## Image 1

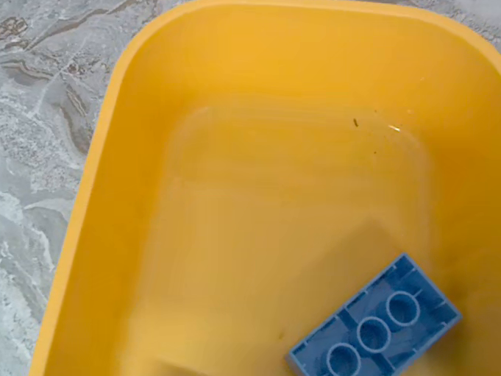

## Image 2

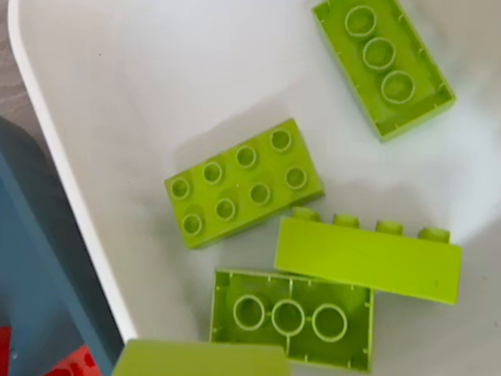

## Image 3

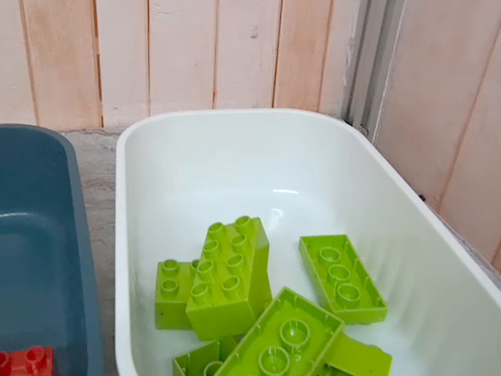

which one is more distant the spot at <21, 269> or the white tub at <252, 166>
white tub at <252, 166>
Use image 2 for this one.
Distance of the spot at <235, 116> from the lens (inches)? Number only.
9.4
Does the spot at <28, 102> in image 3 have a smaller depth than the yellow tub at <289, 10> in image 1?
nope
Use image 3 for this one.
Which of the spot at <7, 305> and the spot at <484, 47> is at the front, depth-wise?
spot at <7, 305>
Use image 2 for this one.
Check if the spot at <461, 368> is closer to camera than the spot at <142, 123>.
yep
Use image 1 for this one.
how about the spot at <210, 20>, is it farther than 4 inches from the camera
yep
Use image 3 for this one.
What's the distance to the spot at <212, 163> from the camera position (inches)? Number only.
14.4
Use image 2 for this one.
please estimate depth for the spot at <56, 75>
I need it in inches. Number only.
8.1
